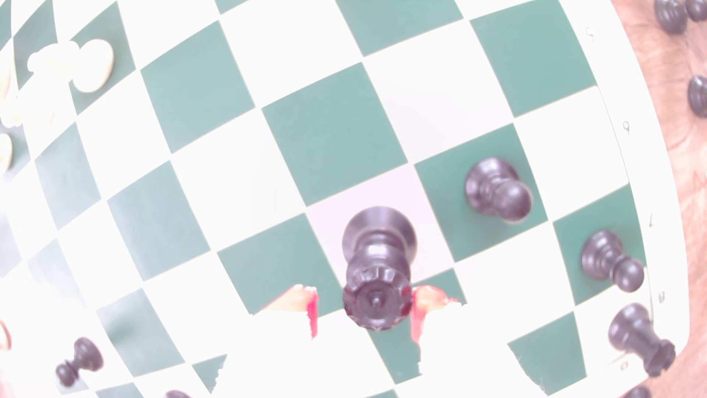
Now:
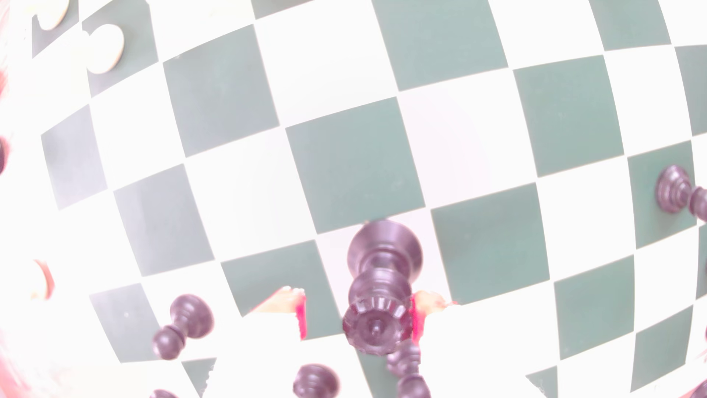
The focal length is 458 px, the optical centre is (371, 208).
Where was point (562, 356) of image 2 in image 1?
[398, 381]
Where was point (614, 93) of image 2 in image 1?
[381, 98]
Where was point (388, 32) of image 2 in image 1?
[156, 104]
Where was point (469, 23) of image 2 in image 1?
[216, 76]
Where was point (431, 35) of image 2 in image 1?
[187, 97]
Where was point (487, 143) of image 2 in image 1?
[249, 184]
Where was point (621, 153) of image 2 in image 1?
[403, 161]
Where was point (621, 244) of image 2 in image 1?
[430, 259]
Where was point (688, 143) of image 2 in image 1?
[509, 126]
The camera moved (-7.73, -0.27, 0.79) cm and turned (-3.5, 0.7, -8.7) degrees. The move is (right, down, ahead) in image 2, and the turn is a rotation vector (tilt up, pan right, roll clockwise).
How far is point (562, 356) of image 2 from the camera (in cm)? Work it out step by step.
Match in image 1: (398, 381)
Lens distortion: too large to triangulate
Estimated depth ≈ 15.8 cm
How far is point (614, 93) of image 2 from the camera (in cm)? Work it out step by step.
Match in image 1: (381, 98)
Lens distortion: too large to triangulate
Estimated depth ≈ 13.2 cm
